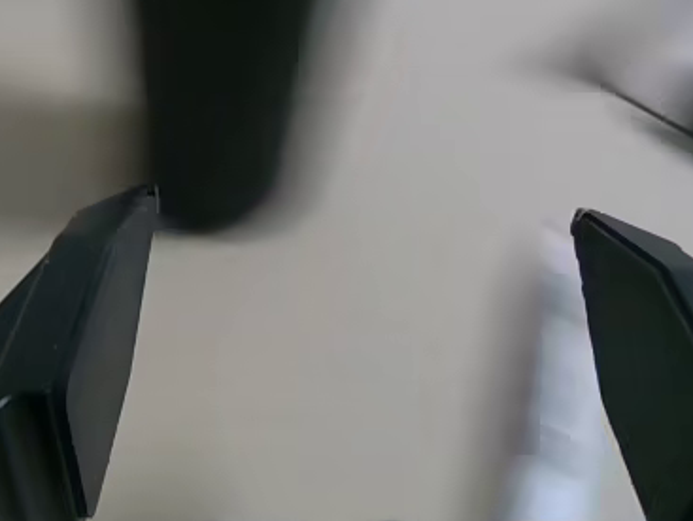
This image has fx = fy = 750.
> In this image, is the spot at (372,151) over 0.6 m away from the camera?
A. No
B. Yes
A. No
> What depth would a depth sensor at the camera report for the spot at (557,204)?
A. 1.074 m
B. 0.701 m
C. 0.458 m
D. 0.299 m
D. 0.299 m
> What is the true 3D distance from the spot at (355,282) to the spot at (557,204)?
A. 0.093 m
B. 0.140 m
A. 0.093 m
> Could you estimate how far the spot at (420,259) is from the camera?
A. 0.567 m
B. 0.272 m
B. 0.272 m
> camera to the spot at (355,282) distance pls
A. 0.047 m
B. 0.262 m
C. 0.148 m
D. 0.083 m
B. 0.262 m
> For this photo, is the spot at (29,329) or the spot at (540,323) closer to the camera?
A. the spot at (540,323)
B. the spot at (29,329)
B. the spot at (29,329)
